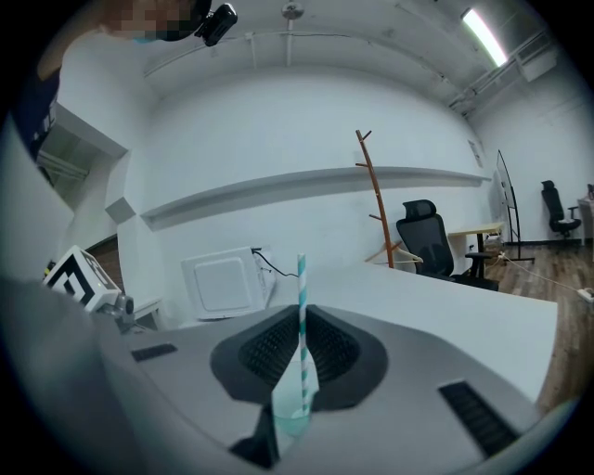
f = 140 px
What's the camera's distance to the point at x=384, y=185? 118.4 cm
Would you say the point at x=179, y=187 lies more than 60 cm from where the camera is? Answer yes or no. yes
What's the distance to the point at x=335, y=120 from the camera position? 100.7 cm
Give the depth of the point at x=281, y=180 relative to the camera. 101.9 cm
